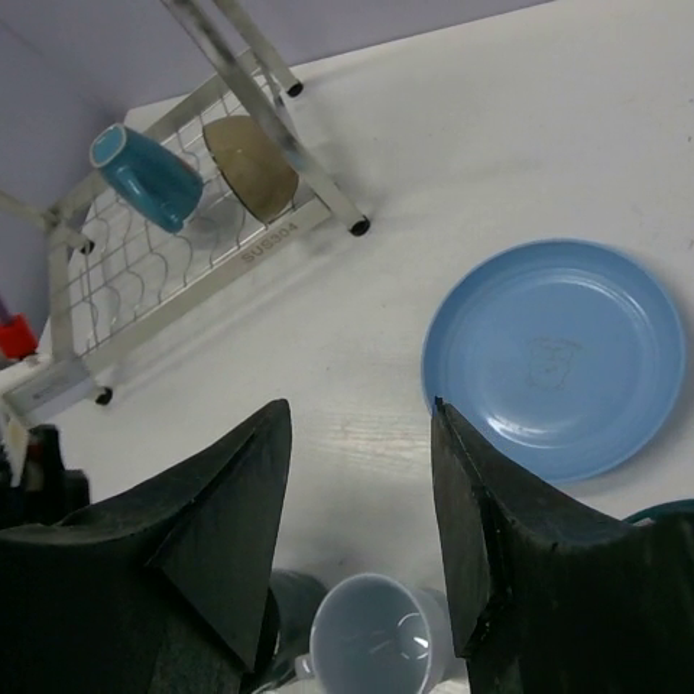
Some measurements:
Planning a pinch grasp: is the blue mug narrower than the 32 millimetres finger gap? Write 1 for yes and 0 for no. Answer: 0
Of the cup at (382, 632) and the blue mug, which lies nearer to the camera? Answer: cup
